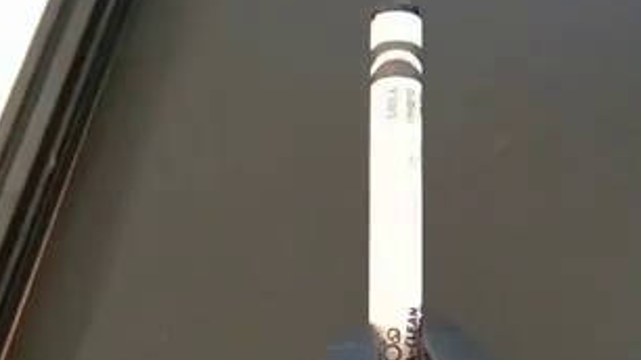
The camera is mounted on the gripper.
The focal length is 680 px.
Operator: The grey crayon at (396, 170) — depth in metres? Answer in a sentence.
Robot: It's 0.105 m away.
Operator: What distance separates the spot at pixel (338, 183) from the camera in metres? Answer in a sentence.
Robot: Its depth is about 0.215 m.
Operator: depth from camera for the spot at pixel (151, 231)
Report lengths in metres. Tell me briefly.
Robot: 0.222 m from the camera.
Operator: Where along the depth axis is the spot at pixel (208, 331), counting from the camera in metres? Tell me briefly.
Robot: Approximately 0.206 m.
